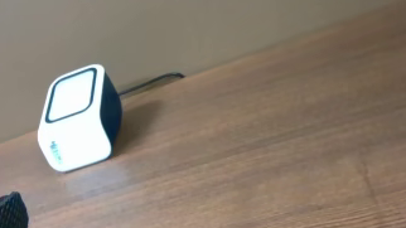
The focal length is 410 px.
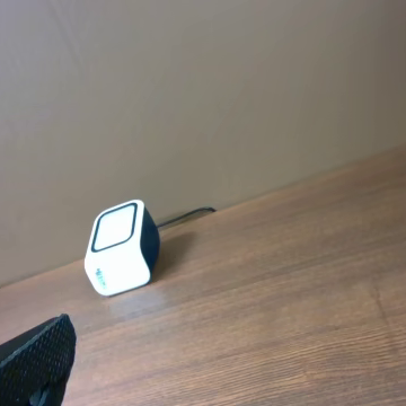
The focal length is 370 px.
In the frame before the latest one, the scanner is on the left.
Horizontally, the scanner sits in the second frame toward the left.
